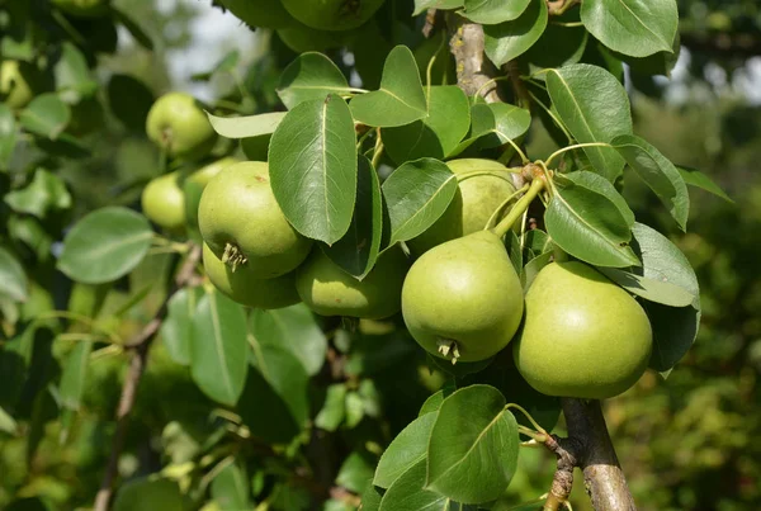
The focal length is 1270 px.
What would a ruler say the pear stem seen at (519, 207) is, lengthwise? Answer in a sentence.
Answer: A ruler laid along the pear stem seen at (519, 207) would read about 0.034 metres.
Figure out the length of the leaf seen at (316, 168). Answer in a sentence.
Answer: Physically, the leaf seen at (316, 168) is about 0.063 metres in length.
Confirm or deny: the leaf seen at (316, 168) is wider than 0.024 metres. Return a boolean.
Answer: True
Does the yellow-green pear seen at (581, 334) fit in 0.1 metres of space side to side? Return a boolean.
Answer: True
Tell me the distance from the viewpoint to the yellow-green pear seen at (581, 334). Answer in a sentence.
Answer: From the look of it, the yellow-green pear seen at (581, 334) is 0.548 metres from the camera.
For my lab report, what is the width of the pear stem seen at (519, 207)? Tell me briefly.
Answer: The pear stem seen at (519, 207) measures 0.005 metres across.
